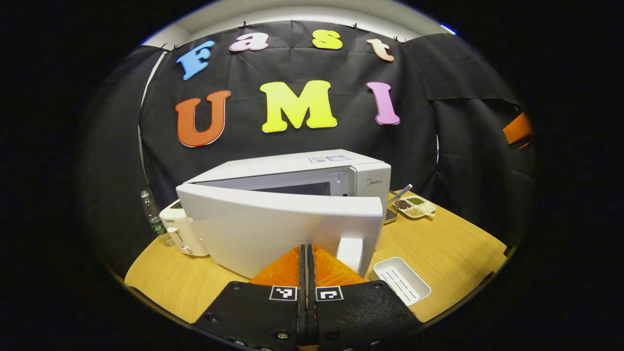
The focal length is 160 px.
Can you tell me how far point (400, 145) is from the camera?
0.73 meters

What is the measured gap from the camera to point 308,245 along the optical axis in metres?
0.14

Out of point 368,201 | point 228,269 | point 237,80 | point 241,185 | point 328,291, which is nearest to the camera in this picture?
point 328,291

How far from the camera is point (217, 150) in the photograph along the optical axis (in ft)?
1.89

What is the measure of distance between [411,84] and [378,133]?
19.99 inches

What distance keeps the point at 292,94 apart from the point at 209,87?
417 mm

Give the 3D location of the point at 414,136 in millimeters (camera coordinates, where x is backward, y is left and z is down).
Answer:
(-725, -603, -270)

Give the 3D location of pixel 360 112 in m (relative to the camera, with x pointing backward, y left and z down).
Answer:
(-0.689, -0.251, -0.370)

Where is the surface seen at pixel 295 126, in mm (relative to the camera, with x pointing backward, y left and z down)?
(-655, 67, -257)

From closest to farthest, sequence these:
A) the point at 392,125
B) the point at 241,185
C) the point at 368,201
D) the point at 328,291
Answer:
the point at 328,291 < the point at 368,201 < the point at 241,185 < the point at 392,125

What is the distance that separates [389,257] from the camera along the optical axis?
271mm

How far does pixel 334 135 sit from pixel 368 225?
0.64m

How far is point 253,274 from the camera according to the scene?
0.21 meters

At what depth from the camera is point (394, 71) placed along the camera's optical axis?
62.4cm

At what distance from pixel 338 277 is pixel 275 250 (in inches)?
3.93

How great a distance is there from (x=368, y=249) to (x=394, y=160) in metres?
0.75

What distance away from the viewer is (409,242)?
0.30 metres

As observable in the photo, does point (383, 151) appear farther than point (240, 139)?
Yes

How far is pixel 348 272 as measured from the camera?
0.09 metres

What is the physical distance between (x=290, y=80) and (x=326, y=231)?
751mm

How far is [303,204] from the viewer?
5.45 inches

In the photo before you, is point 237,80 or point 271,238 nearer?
point 271,238

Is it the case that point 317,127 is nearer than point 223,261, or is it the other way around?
point 223,261
